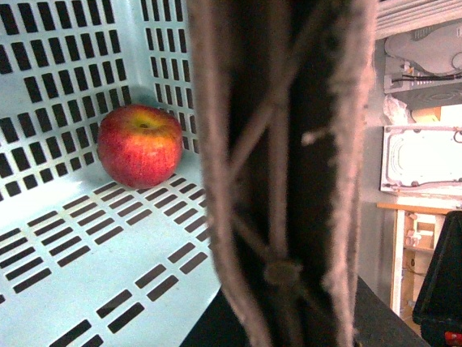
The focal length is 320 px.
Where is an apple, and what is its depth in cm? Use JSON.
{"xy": [140, 138], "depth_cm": 27.9}
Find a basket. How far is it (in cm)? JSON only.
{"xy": [100, 262], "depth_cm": 24.5}
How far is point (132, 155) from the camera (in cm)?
27.6
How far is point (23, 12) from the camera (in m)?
0.243
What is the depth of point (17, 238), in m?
0.264
